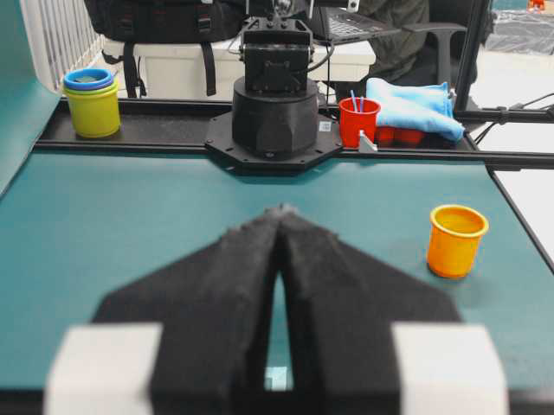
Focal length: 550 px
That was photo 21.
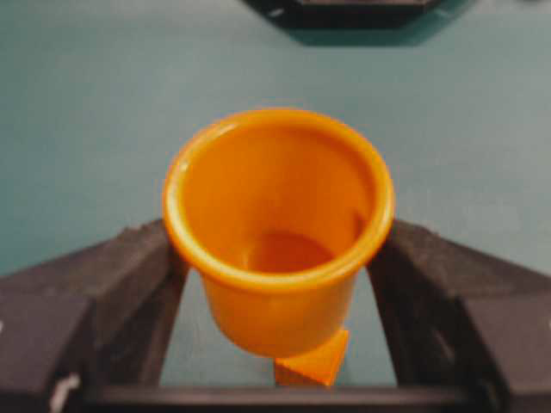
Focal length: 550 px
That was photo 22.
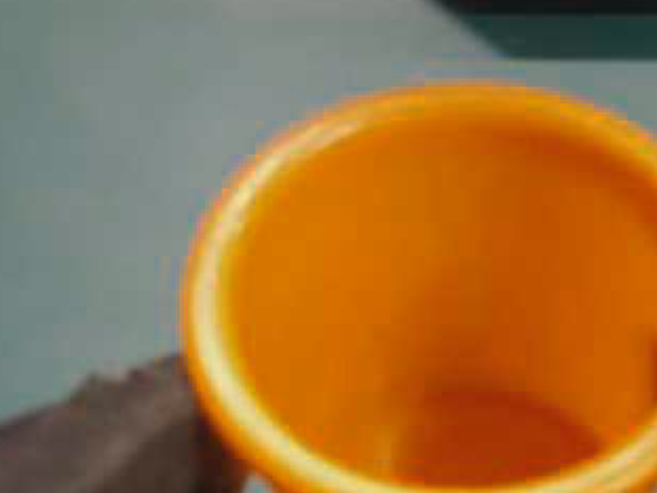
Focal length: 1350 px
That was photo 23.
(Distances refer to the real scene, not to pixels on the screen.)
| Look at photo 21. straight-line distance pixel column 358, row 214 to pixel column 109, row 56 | 38.7 inches. |
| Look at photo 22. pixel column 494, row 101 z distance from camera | 13.8 inches. |
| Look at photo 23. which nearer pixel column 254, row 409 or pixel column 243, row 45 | Pixel column 254, row 409. |
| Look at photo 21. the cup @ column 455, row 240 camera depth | 5.0 inches. |
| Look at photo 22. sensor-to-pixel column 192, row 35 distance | 16.1 inches. |
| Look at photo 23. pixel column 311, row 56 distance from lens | 17.1 inches. |
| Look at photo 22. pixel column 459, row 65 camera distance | 14.8 inches. |
